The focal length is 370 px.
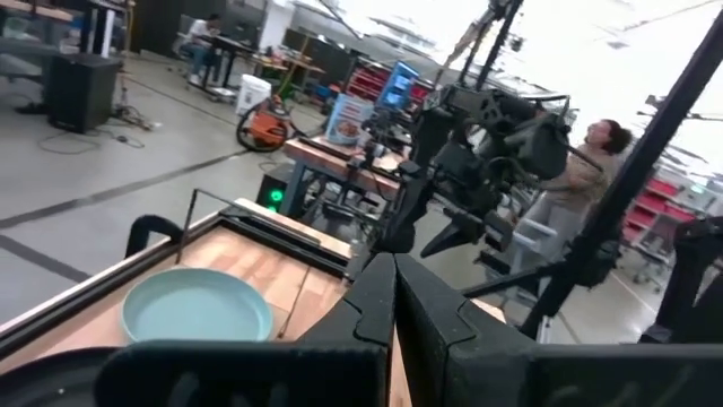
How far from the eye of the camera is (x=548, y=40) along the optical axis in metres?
4.252

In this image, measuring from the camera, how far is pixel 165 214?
2.409 m

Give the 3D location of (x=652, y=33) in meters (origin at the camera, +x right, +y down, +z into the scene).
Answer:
(2.955, -1.772, 3.706)

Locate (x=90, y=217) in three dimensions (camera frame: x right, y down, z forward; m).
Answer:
(-1.566, 0.064, 2.077)

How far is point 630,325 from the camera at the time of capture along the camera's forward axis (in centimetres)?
348.6

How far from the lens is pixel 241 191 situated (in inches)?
124.02

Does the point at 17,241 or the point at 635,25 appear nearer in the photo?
the point at 17,241

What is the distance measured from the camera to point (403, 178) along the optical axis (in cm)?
55.1

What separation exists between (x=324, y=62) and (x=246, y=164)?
6.425ft

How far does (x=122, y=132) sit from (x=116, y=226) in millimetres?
1631

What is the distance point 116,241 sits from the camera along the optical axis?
198.7 centimetres

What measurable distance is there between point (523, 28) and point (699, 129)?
2.340 metres

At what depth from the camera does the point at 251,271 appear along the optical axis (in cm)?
71.4

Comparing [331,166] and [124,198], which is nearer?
[331,166]

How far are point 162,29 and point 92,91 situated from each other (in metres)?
2.814

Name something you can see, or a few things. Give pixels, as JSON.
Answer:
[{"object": "person", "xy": [599, 141]}]

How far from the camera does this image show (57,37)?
3.055 meters
